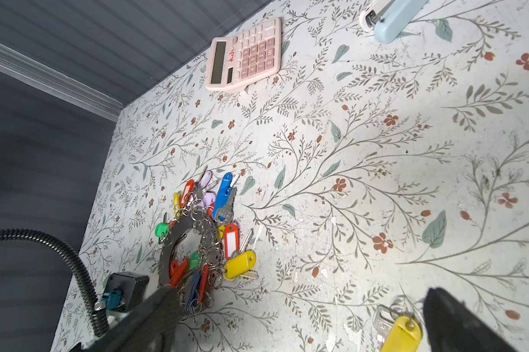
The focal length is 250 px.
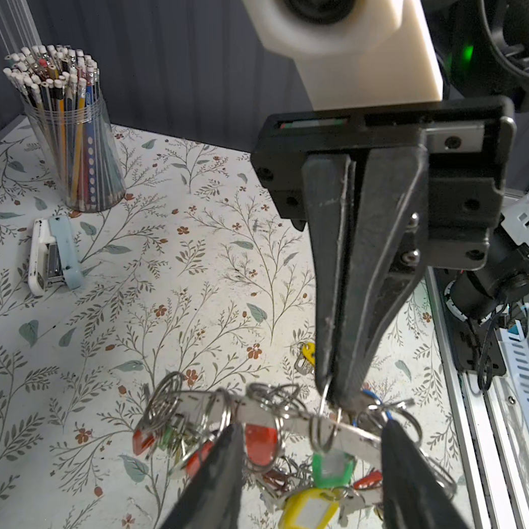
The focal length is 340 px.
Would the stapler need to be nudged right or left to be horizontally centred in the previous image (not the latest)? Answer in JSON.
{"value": "left"}

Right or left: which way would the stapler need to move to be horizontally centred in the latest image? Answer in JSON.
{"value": "right"}

